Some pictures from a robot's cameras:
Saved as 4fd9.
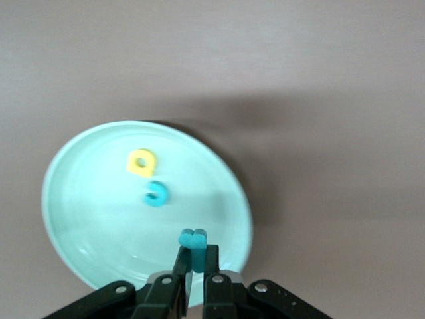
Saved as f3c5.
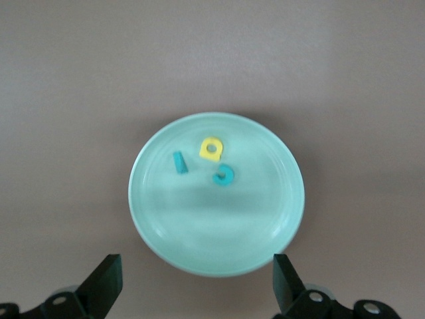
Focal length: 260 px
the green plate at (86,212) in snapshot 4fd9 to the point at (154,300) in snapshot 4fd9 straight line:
19.7 cm
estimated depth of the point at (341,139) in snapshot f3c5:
29.0 cm
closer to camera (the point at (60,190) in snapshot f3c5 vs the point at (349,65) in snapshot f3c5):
the point at (349,65) in snapshot f3c5
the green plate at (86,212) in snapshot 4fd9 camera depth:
26.2 cm
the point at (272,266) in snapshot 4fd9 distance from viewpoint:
26.7 cm
